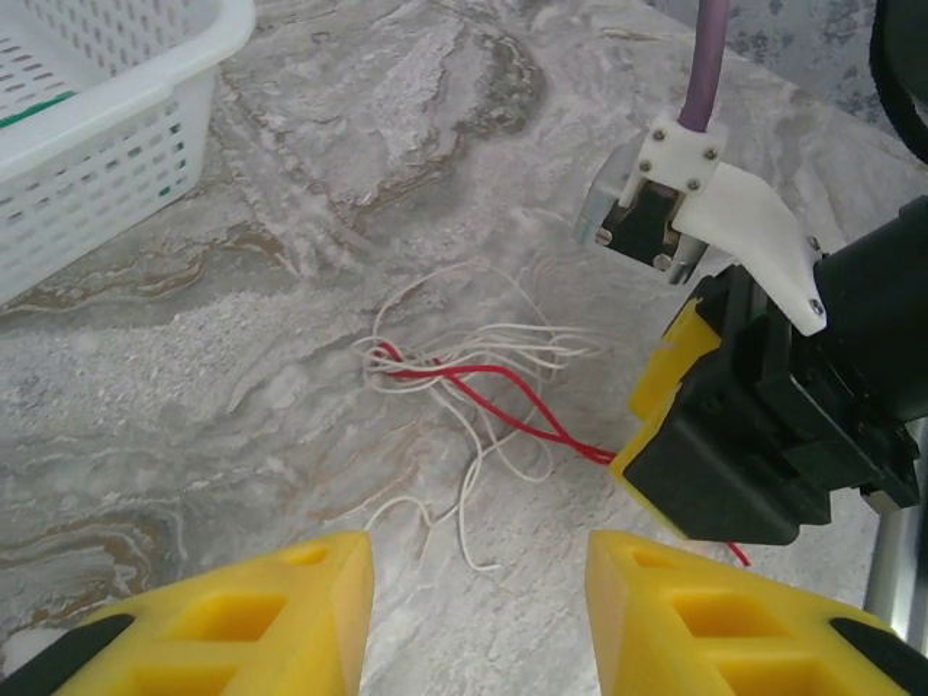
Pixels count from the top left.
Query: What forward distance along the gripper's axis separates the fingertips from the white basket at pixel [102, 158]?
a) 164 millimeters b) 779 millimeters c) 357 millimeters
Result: a)
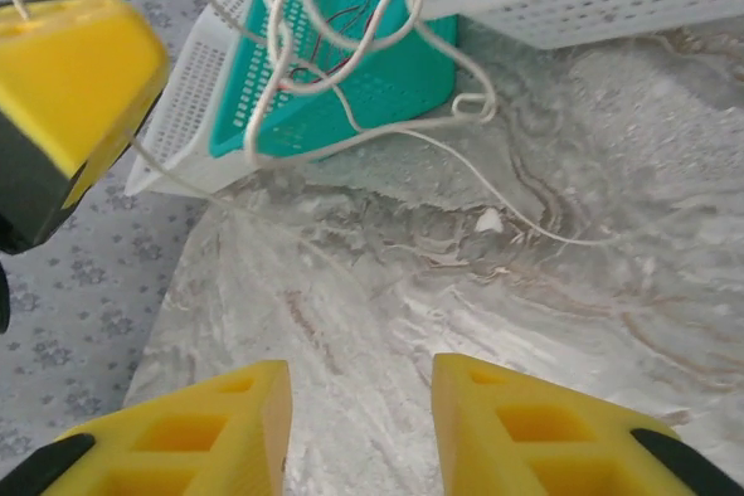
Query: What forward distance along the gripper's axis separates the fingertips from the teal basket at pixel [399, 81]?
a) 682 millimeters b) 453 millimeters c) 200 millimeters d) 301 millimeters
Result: d)
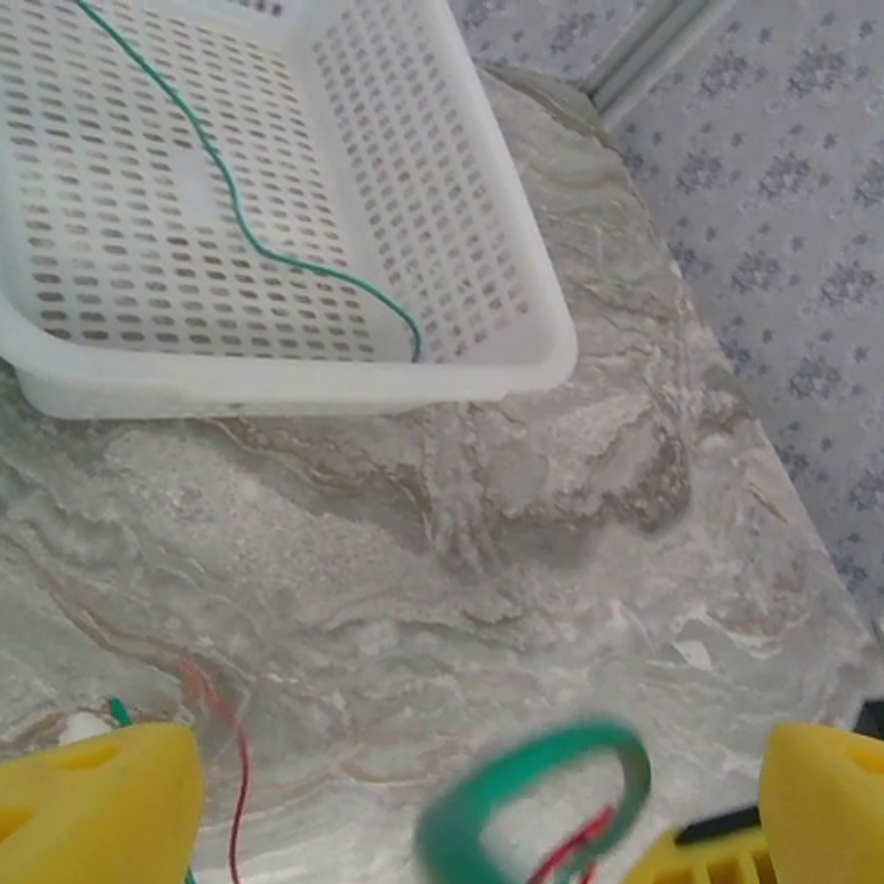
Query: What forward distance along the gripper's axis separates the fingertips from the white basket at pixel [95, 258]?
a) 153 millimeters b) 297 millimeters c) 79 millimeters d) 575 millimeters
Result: b)
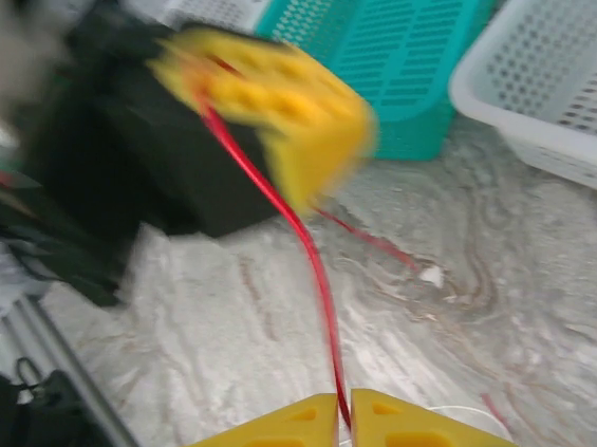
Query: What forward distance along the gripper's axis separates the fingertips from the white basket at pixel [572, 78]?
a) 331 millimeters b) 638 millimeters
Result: a)
